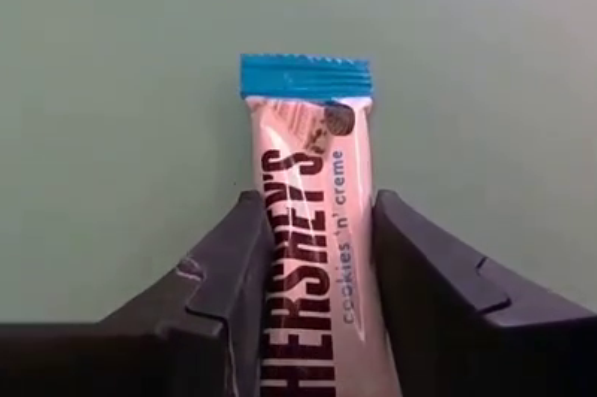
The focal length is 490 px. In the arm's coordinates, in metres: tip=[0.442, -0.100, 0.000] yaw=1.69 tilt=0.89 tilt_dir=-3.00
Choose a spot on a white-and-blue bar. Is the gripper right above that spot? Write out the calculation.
White-and-blue bar: pixel (314, 233)
Spot straight below the gripper: (329, 225)
Error right in the picture ≈ -0.004 m
Error up in the picture ≈ -0.005 m
Picture right, in the arm's axes = (cos(yaw), sin(yaw)) = (cos(1.69), sin(1.69)) = (-0.119, 0.993)
Picture up, in the arm's axes = (-sin(yaw), cos(yaw)) = (-0.993, -0.119)
Move = error right × picture right + error up × picture up = -0.004 × (-0.119, 0.993) + (-0.005) × (-0.993, -0.119) = (0.005, -0.003) m
Target = tip + move = (0.442, -0.100) + (0.005, -0.003) = (0.447, -0.103) m
Distance to move = √(0.005² + (-0.003)²) = 0.006 m
Lined up (within 0.02 m)? 0.006 < 0.02, so yes
